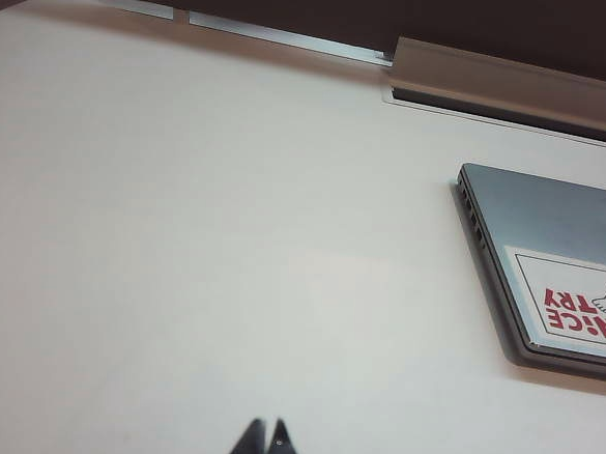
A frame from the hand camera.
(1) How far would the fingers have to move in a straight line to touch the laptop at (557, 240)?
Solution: 34.5 cm.
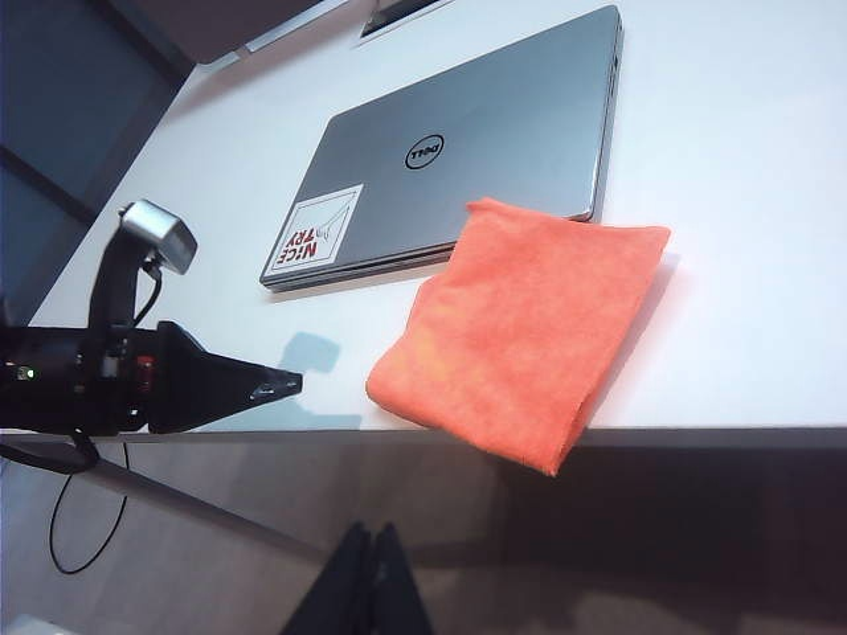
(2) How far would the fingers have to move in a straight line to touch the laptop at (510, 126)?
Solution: 43.7 cm.
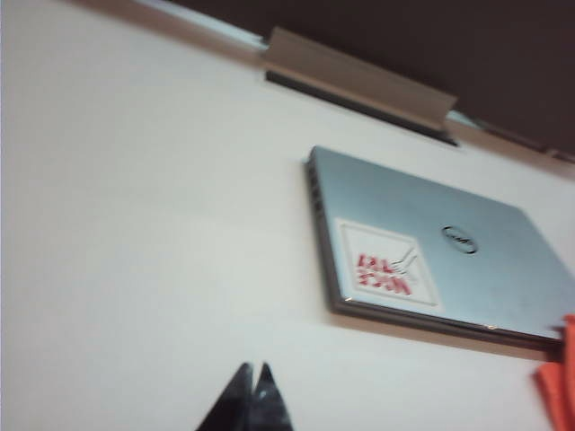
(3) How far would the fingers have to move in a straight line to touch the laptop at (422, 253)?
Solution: 33.2 cm.
